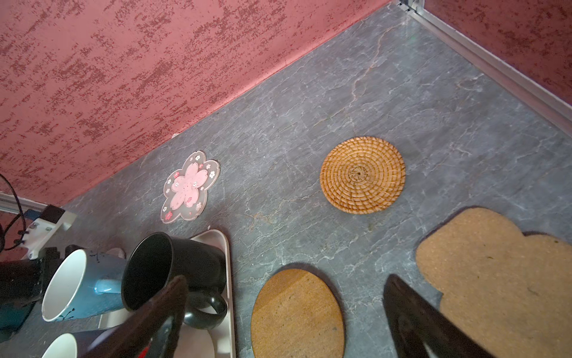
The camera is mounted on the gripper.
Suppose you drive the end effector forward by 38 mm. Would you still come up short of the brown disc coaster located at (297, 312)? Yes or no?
yes
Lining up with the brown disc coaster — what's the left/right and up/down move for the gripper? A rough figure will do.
15 mm to the right and 141 mm down to line up with the brown disc coaster.
